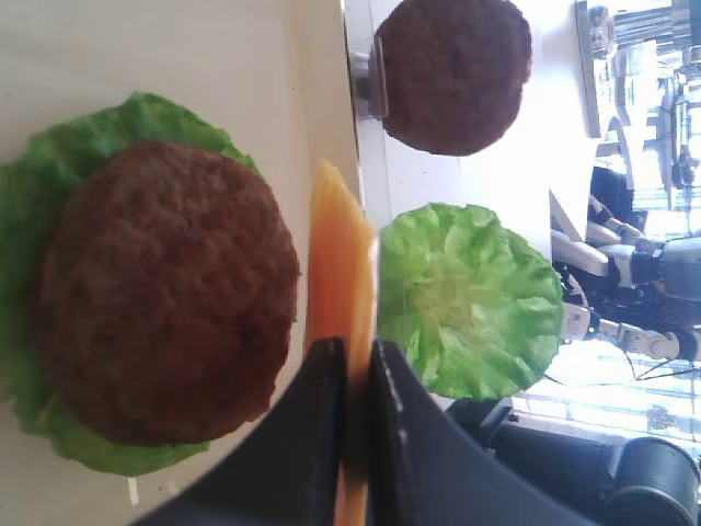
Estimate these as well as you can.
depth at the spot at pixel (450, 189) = 0.431 m
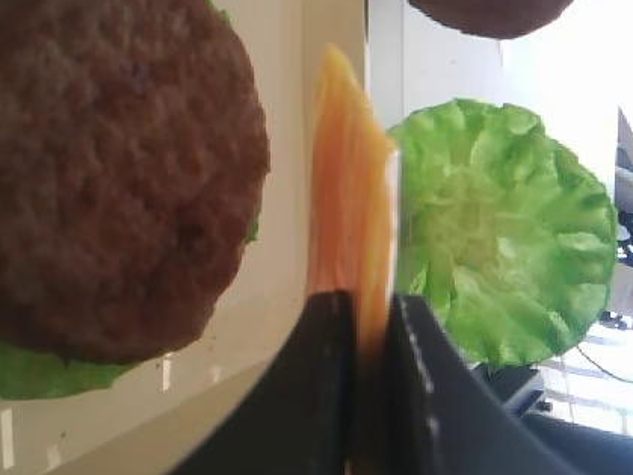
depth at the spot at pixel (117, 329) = 0.173 m
